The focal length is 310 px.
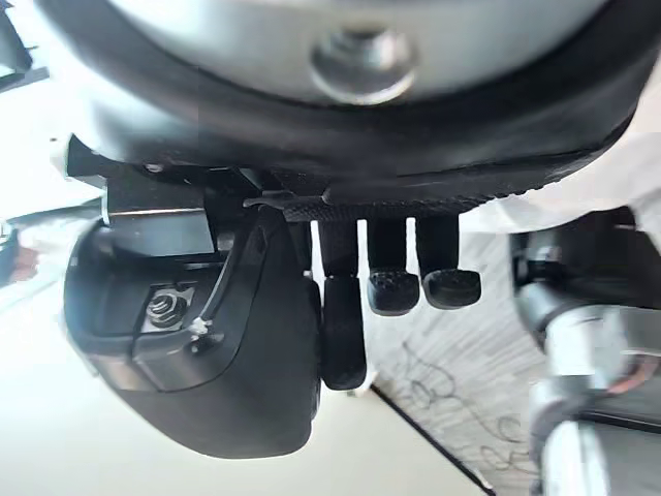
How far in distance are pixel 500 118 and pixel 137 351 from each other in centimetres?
6.9

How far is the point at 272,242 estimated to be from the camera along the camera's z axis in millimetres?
71

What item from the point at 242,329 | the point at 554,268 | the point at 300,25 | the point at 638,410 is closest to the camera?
the point at 300,25

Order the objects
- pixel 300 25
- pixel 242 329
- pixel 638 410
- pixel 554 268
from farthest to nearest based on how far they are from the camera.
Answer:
pixel 554 268 → pixel 638 410 → pixel 242 329 → pixel 300 25

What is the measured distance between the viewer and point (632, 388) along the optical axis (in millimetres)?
99

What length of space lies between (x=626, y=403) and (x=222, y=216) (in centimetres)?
13.6

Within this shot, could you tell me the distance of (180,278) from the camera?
61 mm

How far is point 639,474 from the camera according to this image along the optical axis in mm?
89

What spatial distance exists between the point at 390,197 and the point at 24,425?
4.943 feet

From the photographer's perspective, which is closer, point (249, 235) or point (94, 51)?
point (94, 51)

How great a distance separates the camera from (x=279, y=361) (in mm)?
74

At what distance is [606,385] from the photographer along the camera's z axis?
4.07 inches

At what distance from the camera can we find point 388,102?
0.152ft

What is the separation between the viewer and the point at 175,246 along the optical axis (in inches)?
2.44

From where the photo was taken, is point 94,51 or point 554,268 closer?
point 94,51

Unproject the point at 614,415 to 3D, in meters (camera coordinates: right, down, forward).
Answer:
(0.093, 0.055, 0.103)

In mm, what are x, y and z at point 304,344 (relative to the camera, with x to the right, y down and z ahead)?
(-9, 25, 85)

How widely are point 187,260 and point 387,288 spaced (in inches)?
3.49

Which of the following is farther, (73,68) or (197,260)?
(197,260)

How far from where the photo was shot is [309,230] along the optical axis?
10.8 centimetres

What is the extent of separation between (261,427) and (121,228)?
0.176 feet

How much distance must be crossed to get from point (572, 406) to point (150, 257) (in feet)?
0.460

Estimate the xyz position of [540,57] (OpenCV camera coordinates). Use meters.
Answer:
(0.029, -0.028, 0.044)
